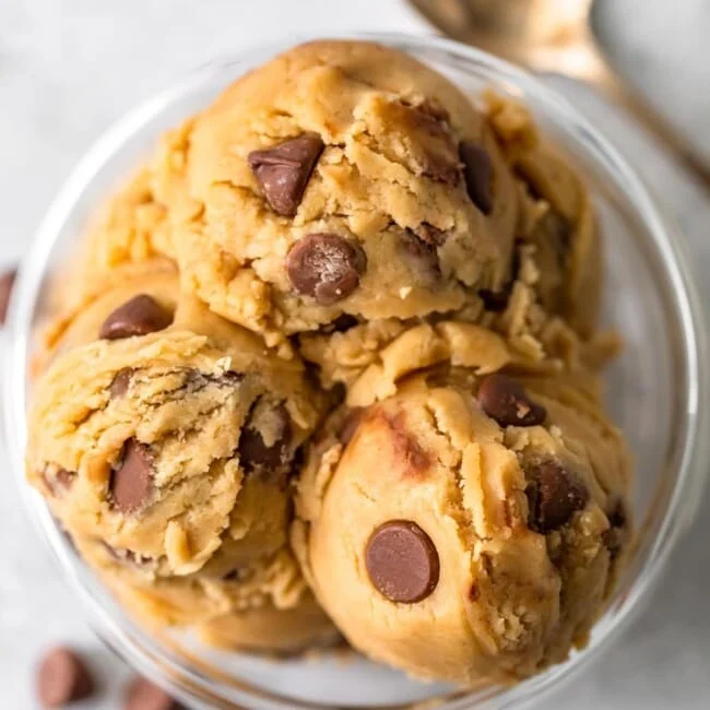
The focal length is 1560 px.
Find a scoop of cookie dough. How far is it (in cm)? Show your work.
Location: (339, 192)
Endpoints: (158, 196), (516, 189)
Apparent size = √((516 − 158)² + (196 − 189)²) = 358 px
Actual size ≈ 4.6 cm
Distance from the camera = focal length × actual size / apparent size = 1560 × 4.6 / 358 = 20.0 cm
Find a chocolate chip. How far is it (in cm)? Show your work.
Location: (286, 170)
Endpoints: (269, 204), (306, 133)
Apparent size = √((306 − 269)² + (204 − 133)²) = 80 px
Actual size ≈ 1.0 cm
Distance from the camera = focal length × actual size / apparent size = 1560 × 1.0 / 80 = 19.5 cm
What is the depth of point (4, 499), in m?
0.26
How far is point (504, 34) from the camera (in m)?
0.26
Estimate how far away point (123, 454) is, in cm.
19.6
